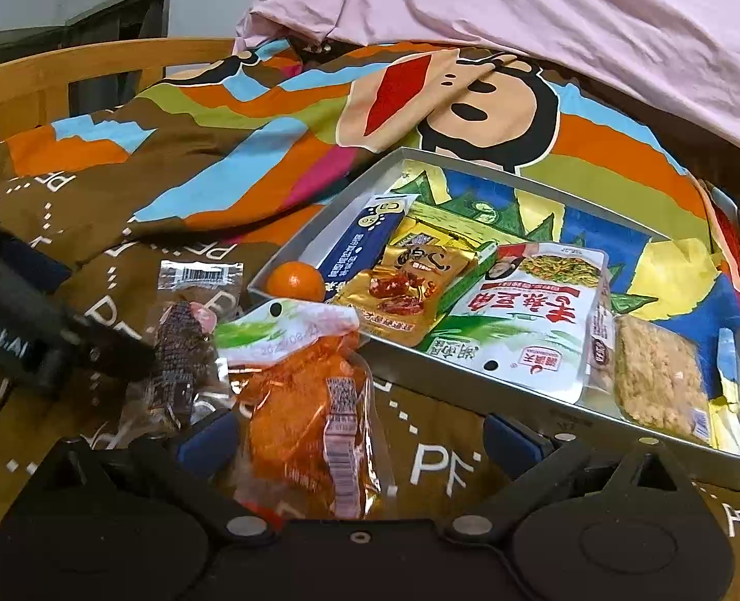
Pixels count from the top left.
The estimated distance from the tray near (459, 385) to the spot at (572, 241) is 22.7 cm.
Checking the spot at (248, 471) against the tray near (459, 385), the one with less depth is the spot at (248, 471).
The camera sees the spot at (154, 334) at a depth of 17.1 cm.
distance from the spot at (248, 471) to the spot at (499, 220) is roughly 29.6 cm
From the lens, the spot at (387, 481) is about 14.1 cm away.
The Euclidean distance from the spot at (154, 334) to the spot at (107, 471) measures 11.7 cm.
